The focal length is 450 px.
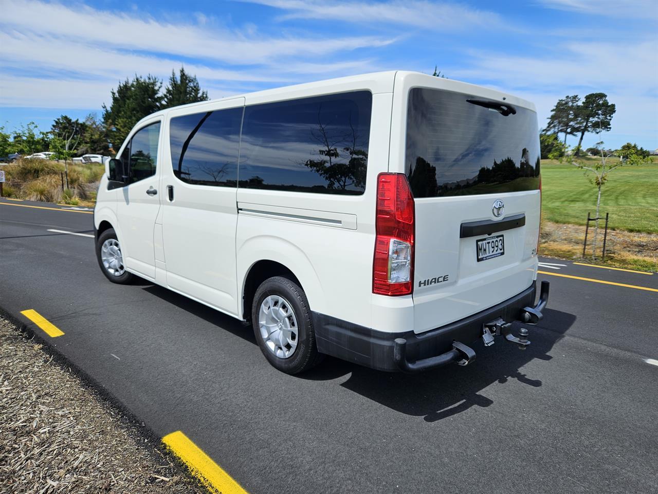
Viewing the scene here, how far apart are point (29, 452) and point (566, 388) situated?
3.71 m

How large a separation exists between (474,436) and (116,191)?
4.91 m

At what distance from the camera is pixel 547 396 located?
135 inches

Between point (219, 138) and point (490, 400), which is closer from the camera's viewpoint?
point (490, 400)

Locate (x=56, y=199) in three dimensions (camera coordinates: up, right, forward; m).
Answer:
(2.15, -12.31, 20.45)

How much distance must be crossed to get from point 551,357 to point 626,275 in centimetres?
445

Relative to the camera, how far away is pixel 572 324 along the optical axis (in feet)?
16.4

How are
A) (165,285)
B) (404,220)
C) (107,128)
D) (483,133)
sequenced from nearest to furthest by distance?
1. (404,220)
2. (483,133)
3. (165,285)
4. (107,128)

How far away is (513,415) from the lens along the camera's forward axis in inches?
125

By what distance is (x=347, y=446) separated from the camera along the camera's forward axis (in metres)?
2.77

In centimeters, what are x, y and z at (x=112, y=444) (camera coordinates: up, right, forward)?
(-117, -128, 268)

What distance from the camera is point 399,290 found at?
2.84m

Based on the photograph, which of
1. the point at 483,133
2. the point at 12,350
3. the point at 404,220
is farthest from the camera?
the point at 12,350

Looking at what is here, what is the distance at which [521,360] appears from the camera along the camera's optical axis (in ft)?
13.4

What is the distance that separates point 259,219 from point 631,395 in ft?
10.4

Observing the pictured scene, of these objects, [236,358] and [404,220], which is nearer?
[404,220]

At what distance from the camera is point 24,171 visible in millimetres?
23969

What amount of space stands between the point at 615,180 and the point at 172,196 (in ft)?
112

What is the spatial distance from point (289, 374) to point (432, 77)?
2.46 metres

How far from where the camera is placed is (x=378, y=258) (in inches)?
111

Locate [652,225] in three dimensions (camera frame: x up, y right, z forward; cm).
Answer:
(63, 958, 1341)

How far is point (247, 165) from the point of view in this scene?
3.76 meters

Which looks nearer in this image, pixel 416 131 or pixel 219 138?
pixel 416 131
